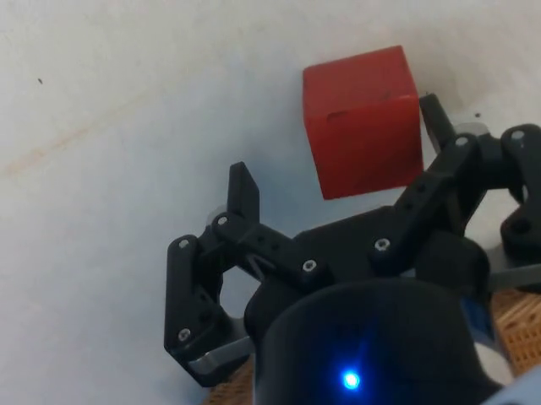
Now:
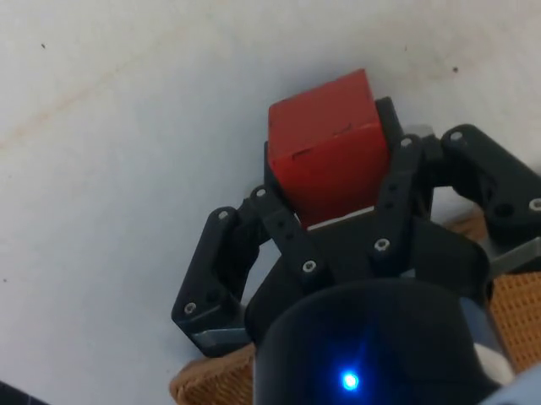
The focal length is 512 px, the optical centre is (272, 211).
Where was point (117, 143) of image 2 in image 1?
[116, 183]
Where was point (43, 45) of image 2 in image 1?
[40, 81]
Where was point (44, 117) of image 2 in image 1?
[39, 155]
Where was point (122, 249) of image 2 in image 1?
[117, 290]
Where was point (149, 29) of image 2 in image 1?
[155, 67]
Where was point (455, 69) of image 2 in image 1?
[475, 113]
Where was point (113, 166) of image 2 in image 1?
[111, 206]
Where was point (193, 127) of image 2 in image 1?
[197, 167]
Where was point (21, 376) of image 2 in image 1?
out of view
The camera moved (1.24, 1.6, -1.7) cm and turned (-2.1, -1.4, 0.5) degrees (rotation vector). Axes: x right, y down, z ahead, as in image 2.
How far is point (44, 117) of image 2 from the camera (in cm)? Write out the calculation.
In image 1: (39, 155)
Lens distortion: small
Without the rotation = (39, 155) rotated by (2.1, 1.4, -0.5) degrees = (52, 139)
Parallax in y = 139 - 117 = 22 px
Pixels from centre = 139 - 211 = -72 px
Depth = (focal length · move down - pixels from centre · move ahead) / parallax = (512 · 1.6 - (-72) · (-1.7)) / 22 = (819.2 - 122.4) / 22 = 696.8 / 22 = 31.7 cm
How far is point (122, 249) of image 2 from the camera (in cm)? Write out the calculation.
In image 1: (117, 290)
Lens distortion: small
Without the rotation = (117, 290) rotated by (2.1, 1.4, -0.5) degrees = (132, 272)
Parallax in y = 272 - 249 = 23 px
Pixels from centre = 272 - 211 = 61 px
Depth = (focal length · move down - pixels from centre · move ahead) / parallax = (512 · 1.6 - 61 · (-1.7)) / 23 = (819.2 - (-103.7)) / 23 = 922.9 / 23 = 40.1 cm
